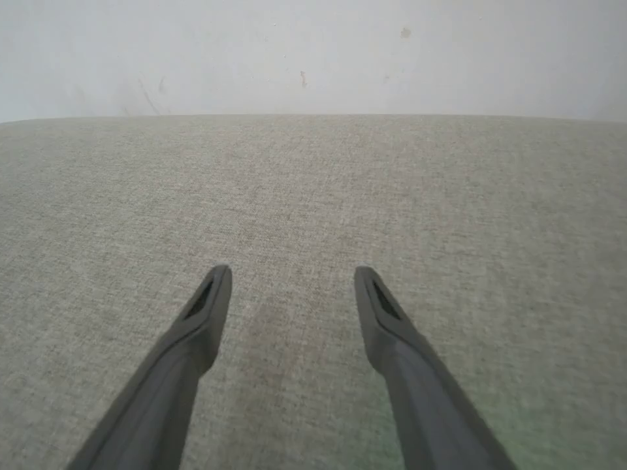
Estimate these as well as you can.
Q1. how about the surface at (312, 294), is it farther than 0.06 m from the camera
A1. yes

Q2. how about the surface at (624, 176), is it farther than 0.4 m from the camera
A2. no

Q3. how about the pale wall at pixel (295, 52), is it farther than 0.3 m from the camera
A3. yes

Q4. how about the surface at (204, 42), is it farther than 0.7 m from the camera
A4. no

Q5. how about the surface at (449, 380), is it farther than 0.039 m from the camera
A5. yes

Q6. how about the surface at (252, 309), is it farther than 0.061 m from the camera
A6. yes

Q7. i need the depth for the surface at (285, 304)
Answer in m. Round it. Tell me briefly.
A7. Roughly 0.12 m.

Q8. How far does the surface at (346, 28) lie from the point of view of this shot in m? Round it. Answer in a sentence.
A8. I'd say 0.37 m.

